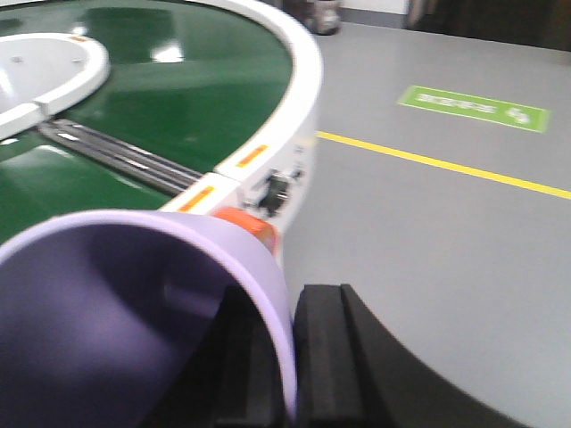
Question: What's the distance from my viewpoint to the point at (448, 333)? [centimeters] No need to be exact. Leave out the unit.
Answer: 142

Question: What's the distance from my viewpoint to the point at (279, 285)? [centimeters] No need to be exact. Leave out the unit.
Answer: 12

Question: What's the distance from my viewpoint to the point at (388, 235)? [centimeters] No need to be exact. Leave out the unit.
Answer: 177

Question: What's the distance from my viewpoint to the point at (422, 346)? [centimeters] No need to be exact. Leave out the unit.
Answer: 140

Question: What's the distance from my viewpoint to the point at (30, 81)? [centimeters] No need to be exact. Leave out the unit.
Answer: 132

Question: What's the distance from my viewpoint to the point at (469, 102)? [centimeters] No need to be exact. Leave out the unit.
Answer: 260

